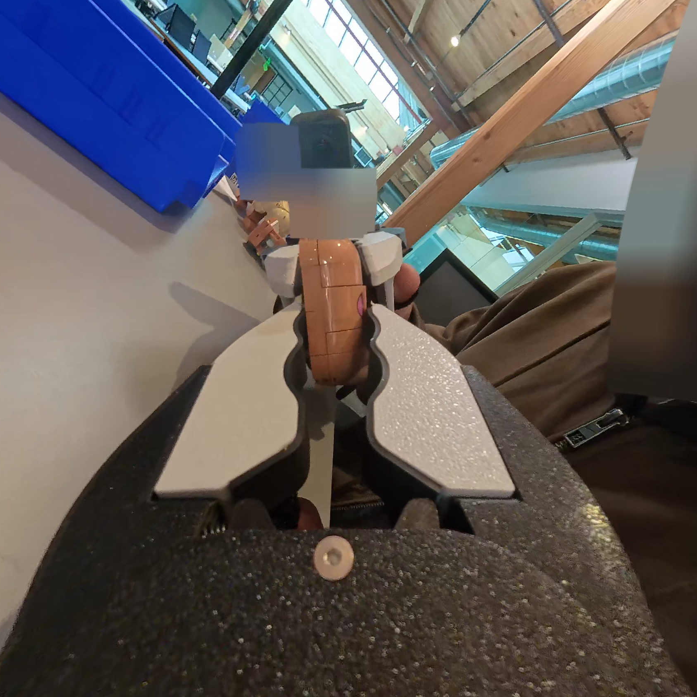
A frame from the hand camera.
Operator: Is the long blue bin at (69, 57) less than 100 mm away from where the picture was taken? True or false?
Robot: False
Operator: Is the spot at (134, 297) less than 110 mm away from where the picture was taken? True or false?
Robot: False
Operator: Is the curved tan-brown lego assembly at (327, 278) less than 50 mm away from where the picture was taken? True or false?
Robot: False
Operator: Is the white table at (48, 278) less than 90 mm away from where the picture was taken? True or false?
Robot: False
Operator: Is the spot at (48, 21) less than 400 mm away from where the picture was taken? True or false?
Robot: True
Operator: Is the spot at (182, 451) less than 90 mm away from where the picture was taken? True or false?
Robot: True
